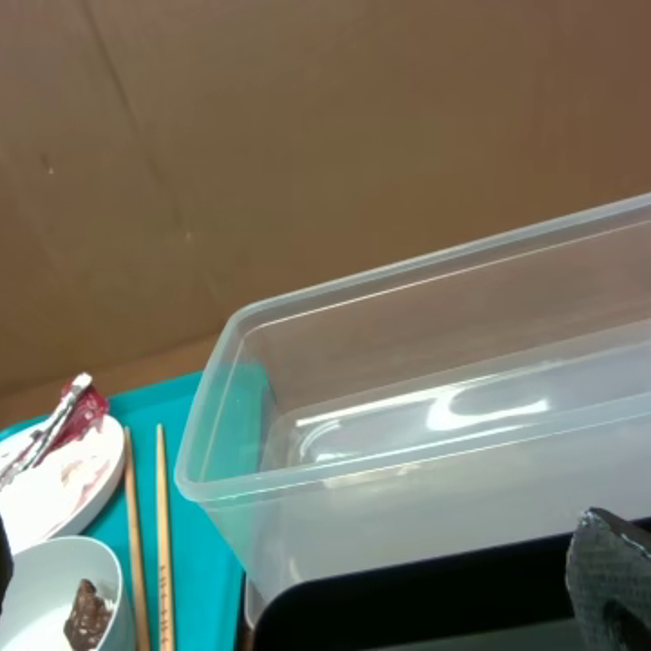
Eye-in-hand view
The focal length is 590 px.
Is nudging the chopstick near (129,469) to the right in the camera frame the way to close the gap between it and the gripper? Format: JSON
=> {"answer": "yes"}
To move the white bowl near (71,559) toward the frame edge it is already nearest, should the wrist yaw left or right? Format: JSON
=> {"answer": "right"}
